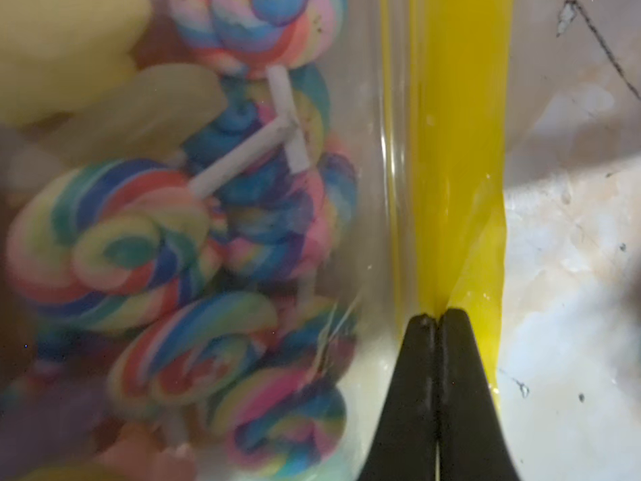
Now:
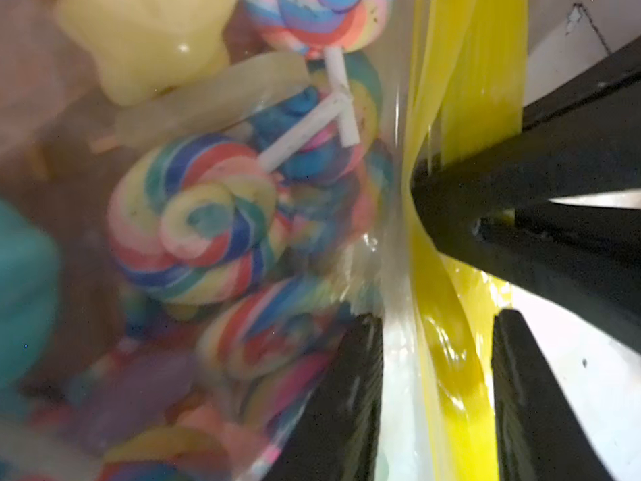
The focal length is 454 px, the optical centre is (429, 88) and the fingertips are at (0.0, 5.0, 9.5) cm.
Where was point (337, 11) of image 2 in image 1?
[277, 24]
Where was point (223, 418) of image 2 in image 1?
[162, 444]
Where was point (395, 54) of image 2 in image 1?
[350, 62]
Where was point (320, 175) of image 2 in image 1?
[263, 197]
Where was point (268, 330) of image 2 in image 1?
[184, 356]
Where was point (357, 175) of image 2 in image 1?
[309, 192]
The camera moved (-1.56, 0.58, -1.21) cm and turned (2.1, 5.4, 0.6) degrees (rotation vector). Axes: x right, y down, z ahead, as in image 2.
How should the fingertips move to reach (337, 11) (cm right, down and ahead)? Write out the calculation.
Match in image 1: (277, 24)
Lens distortion: small
Without the rotation = (277, 24) rotated by (-2.1, -5.4, -0.6) degrees = (228, 41)
Disparity in x = 228 − 337 = -109 px
Pixels from centre = 228 − 429 = -201 px
Depth = (focal length × move right − pixels from centre × move ahead) / disparity = (454 × (-1.56) − (-201) × (-1.21)) / (-109) = (-708.24 − 243.21) / (-109) = -951.45 / (-109) = 8.7 cm
Right of the camera = (x − centre x) × depth / focal length = (337 − 429) × 8.7 / 454 = -1.8 cm
Down from the camera = (y − centre y) × depth / focal length = (11 − 88) × 8.7 / 454 = -1.5 cm
From the fingertips = (right, down, depth) − fingertips = (-1.8, -1.5, 8.7) − (0.0, 5.0, 9.5) = (-1.8, -6.5, -0.8) cm
Would closing now pinch that exact spot? no
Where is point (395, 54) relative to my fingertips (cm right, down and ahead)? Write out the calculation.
Match in image 1: (350, 62)
Lens distortion: small
Without the rotation = (350, 62) rotated by (-2.1, -5.4, -0.6) degrees = (305, 79)
Disparity in x = 305 − 395 = -90 px
Pixels from centre = 305 − 429 = -124 px
Depth = (focal length × move right − pixels from centre × move ahead) / disparity = (454 × (-1.56) − (-124) × (-1.21)) / (-90) = (-708.24 − 150.04) / (-90) = -858.28 / (-90) = 9.5 cm
Right of the camera = (x − centre x) × depth / focal length = (395 − 429) × 9.5 / 454 = -0.7 cm
Down from the camera = (y − centre y) × depth / focal length = (54 − 88) × 9.5 / 454 = -0.7 cm
From the fingertips = (right, down, depth) − fingertips = (-0.7, -0.7, 9.5) − (0.0, 5.0, 9.5) = (-0.7, -5.7, 0.0) cm
Would closing now pinch that exact spot? no
